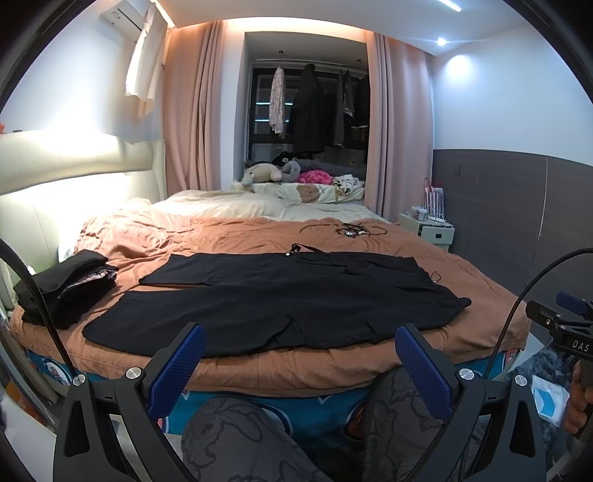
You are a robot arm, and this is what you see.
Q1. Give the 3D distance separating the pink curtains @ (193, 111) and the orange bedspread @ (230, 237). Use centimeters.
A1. 134 cm.

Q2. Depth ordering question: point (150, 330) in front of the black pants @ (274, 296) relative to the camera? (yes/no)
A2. Yes.

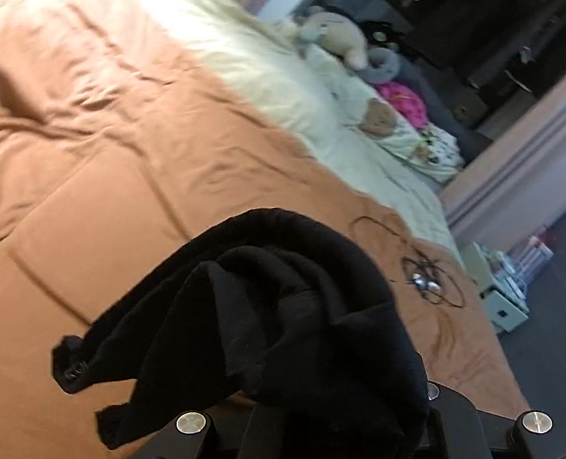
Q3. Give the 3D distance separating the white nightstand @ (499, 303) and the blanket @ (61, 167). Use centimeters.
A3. 186 cm.

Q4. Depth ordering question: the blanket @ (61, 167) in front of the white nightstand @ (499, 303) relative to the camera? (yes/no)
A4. Yes.

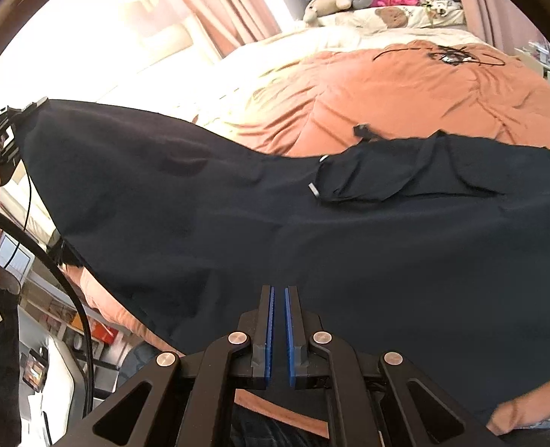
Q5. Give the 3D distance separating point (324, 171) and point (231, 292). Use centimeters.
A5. 21 cm.

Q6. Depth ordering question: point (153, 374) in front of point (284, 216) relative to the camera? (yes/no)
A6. Yes.

